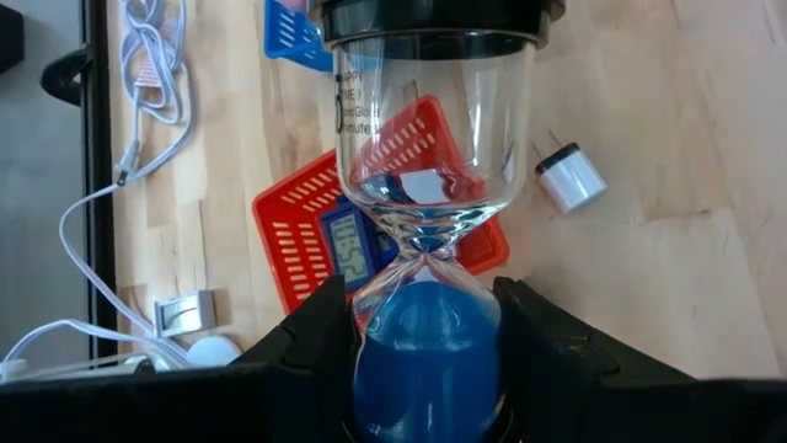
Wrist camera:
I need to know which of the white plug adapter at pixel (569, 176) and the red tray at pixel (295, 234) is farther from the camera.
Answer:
red tray
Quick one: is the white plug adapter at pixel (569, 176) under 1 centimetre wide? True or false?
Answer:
False.
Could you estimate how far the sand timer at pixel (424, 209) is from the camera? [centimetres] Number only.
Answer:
8.3
